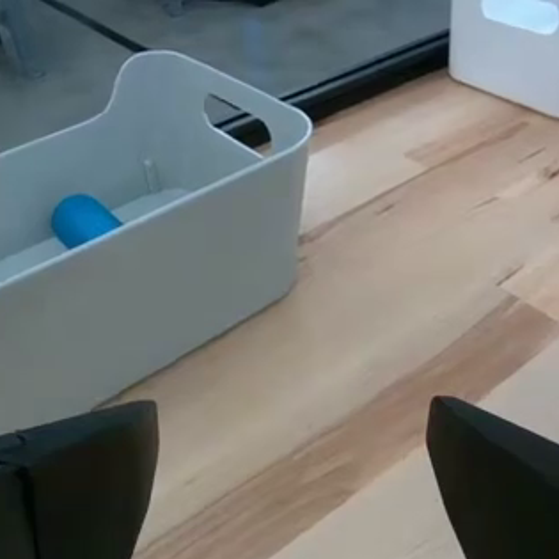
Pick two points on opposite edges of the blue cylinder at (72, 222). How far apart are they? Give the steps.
Actual span ~ 3.3 cm
Endpoints: (52, 232), (105, 206)
Apparent span = sqrt((105 - 52)**2 + (232 - 206)**2) = 59 px
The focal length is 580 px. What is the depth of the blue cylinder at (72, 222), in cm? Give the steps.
Distance from the camera = focal length * actual span / apparent span = 580 * 3.3 / 59 = 32.4 cm
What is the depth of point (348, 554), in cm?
19.2
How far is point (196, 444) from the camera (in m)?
0.227
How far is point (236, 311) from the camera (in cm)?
26.2
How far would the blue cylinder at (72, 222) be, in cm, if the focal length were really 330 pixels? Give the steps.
Distance from the camera = focal length * actual span / apparent span = 330 * 3.3 / 59 = 18.5 cm
